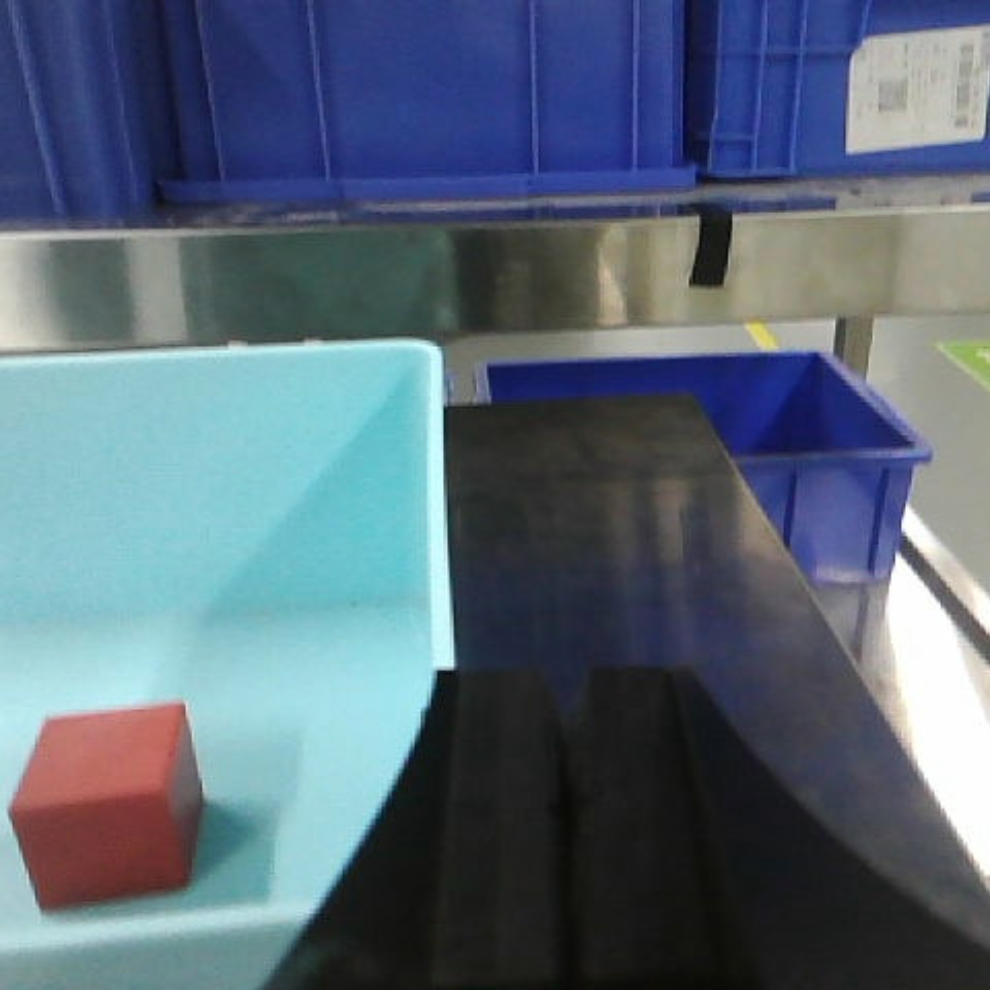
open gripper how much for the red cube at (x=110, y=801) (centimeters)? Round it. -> ~5 centimeters.
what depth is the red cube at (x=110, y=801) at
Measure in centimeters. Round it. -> ~25 centimeters.
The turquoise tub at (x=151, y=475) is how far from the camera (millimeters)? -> ~354 millimeters.
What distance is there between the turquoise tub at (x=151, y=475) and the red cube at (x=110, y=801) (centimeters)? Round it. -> ~13 centimeters.
